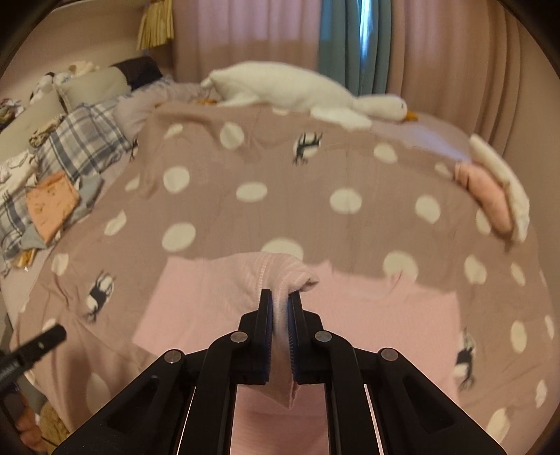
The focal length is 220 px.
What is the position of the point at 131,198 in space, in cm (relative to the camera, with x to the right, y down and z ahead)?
(-37.7, -10.8, 45.2)

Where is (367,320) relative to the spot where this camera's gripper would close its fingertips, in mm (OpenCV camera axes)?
(117, 70, 130)

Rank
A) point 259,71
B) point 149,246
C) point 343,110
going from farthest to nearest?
point 343,110, point 259,71, point 149,246

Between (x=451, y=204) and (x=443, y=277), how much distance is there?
0.725ft

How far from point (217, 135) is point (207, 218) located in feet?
0.82

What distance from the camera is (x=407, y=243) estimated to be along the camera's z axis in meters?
0.36

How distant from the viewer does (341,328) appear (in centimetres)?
25.3

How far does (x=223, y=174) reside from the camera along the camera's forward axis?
493 millimetres

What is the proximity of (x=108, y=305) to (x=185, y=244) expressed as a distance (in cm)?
18.1

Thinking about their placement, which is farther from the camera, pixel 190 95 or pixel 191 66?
pixel 191 66

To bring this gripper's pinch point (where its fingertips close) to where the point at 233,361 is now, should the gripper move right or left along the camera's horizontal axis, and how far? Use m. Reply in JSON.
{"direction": "left", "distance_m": 0.017}

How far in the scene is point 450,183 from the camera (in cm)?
41.6

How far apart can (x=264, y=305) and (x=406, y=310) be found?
259 mm

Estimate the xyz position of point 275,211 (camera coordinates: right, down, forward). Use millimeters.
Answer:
(-7, -56, 418)

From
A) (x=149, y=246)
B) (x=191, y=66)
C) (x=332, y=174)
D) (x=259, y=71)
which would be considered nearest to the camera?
(x=149, y=246)

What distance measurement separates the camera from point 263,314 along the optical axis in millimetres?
93

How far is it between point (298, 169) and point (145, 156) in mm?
468

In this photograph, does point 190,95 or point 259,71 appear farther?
point 190,95

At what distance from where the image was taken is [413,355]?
21.8 cm

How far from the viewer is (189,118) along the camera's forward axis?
19.55 inches

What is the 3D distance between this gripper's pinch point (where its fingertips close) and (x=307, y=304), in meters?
0.16

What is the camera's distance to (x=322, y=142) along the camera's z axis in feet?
1.61

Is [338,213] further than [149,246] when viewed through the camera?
Yes

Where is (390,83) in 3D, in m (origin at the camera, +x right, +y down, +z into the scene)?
(0.594, -0.846, 0.816)

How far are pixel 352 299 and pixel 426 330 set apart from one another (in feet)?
0.42

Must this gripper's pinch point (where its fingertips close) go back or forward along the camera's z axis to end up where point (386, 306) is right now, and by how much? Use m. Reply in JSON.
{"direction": "forward", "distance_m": 0.141}

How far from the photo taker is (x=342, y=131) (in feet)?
1.68
